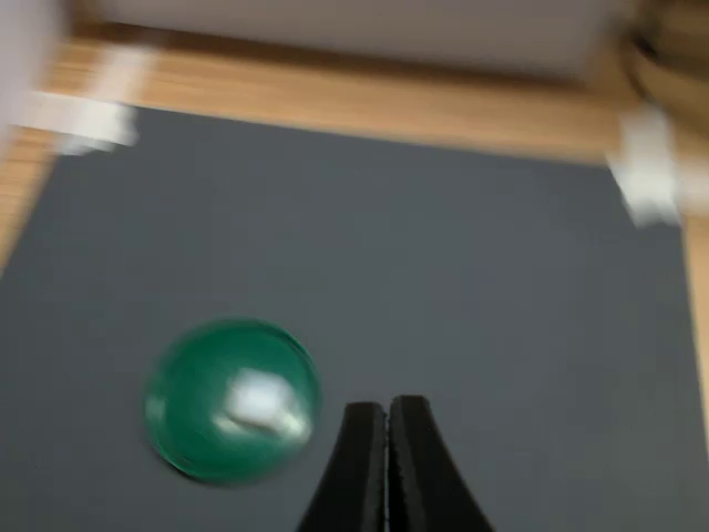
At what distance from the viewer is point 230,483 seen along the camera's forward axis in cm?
20.2
